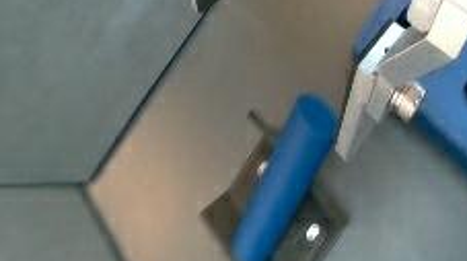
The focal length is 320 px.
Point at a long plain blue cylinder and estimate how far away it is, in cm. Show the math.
Location: (307, 134)
Opposite edges: (263, 175), (303, 193)
Span in the image = √((303 - 263)² + (193 - 175)²) = 44 px
Real span ≈ 3.7 cm
Distance from the camera = focal length × real span / span in the image = 320 × 3.7 / 44 = 26.9 cm
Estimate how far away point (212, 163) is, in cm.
39.8
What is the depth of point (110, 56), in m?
0.41
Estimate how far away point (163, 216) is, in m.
0.41
